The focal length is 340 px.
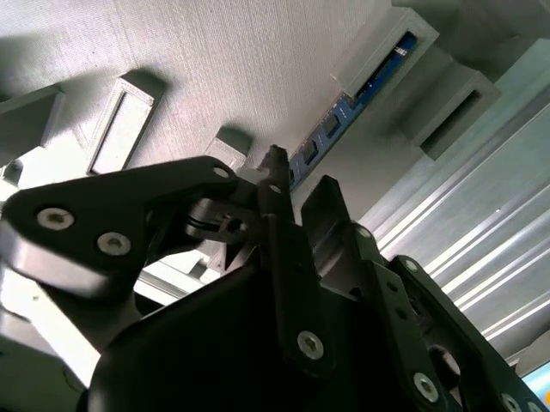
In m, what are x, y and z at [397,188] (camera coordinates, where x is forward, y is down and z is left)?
(0.184, -0.008, -0.067)

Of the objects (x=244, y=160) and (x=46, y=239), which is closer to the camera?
(x=46, y=239)

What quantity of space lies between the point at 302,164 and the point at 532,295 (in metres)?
0.191

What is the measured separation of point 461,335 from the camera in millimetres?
96

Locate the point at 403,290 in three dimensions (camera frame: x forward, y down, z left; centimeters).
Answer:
(9.5, 2.4, -3.6)

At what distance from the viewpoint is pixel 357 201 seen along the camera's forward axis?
18.4cm

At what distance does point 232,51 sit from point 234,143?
0.040 meters

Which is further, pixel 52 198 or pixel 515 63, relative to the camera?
pixel 515 63

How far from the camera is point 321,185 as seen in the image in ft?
0.490

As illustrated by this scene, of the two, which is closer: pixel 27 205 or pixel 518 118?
pixel 27 205

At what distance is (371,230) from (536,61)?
0.111 meters

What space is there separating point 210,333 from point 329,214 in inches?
3.08

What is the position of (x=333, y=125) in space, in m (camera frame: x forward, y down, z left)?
(0.139, -0.032, -0.024)

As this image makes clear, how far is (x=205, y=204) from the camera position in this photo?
106 millimetres

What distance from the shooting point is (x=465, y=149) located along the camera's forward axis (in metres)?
0.173

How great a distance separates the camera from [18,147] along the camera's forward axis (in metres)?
0.150

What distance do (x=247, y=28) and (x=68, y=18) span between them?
0.244ft

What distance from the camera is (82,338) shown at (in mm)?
63

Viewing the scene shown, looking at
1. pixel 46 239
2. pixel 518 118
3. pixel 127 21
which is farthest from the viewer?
pixel 518 118

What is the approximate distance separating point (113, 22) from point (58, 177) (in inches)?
3.56

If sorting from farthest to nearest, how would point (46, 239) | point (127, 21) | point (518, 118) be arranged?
point (518, 118) → point (127, 21) → point (46, 239)

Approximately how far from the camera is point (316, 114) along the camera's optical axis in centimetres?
15.9

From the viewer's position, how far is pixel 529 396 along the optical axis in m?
0.084
